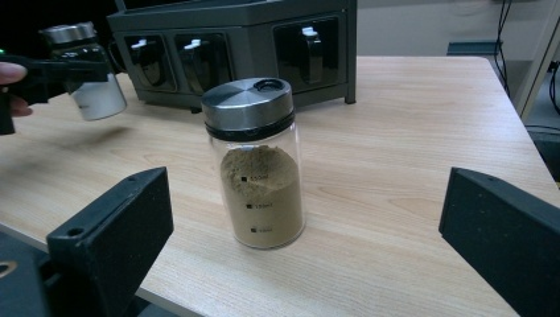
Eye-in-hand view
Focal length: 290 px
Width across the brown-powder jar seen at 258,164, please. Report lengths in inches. The brown-powder jar seen at 258,164: about 2.0 inches.
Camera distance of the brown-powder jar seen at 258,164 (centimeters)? Close to 16.6 centimeters.
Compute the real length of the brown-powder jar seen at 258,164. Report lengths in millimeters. around 113 millimeters
